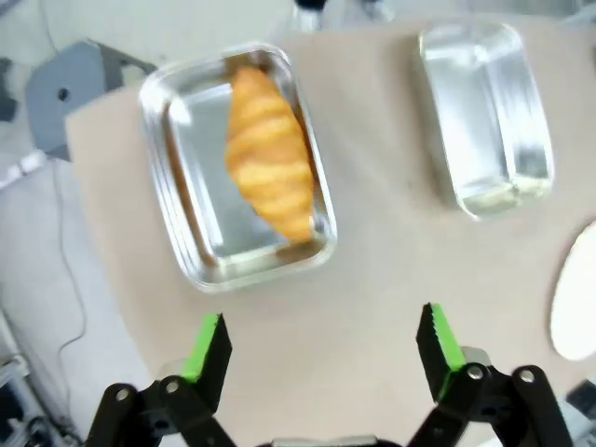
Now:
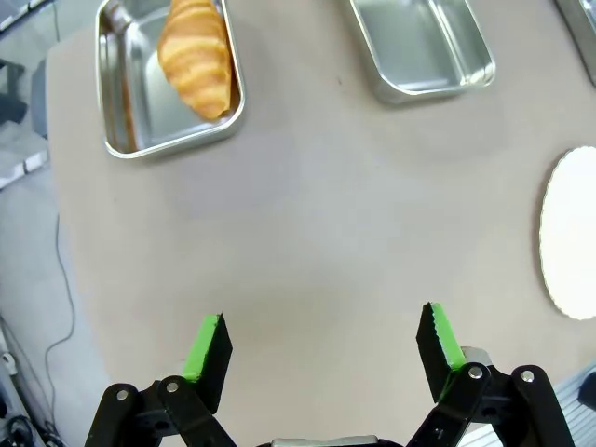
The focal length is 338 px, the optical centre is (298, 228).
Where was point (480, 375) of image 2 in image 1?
on the gripper
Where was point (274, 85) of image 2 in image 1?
[346, 188]
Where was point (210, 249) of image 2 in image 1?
[287, 342]
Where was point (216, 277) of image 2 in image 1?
[292, 363]
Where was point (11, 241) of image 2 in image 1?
[13, 245]
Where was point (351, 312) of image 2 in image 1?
[402, 378]
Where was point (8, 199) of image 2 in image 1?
[7, 201]
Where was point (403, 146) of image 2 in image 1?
[458, 244]
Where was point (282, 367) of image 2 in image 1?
[344, 421]
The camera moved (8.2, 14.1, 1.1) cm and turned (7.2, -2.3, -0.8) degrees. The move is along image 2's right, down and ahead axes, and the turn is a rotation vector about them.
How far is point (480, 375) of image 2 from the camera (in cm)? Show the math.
In image 1: it moves with the camera, so can't triangulate
Estimated depth ≈ 8.4 cm
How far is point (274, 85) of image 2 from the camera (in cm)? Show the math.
In image 1: (346, 188)
Lens distortion: too large to triangulate
Estimated depth ≈ 30.6 cm
